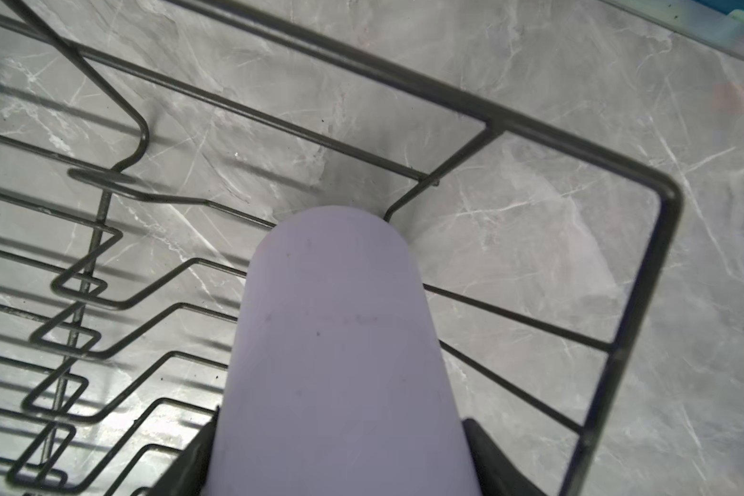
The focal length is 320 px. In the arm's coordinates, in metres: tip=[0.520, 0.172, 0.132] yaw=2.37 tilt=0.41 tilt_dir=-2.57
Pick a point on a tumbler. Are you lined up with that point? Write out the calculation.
Tumbler: at (339, 348)
Going straight down, the gripper lands at: (317, 327)
Offset right in the image ≈ 0.000 m
Offset up in the image ≈ 0.028 m (measured parallel to the ground, though from here the point appears below the landing spot)
Image right, in the arm's axes = (cos(yaw), sin(yaw)) = (cos(2.37), sin(2.37)) = (-0.717, 0.697)
Image up, in the arm's axes = (-sin(yaw), cos(yaw)) = (-0.697, -0.717)
Move = offset right × image right + offset up × image up = 0.000 × (-0.717, 0.697) + 0.028 × (-0.697, -0.717) = (-0.020, -0.020) m
New position = tip + move = (0.520, 0.172) + (-0.020, -0.020) = (0.500, 0.152) m
Distance to move = √((-0.020)² + (-0.020)²) = 0.028 m
Lined up (within 0.02 m)? 0.028 ≥ 0.02, so no
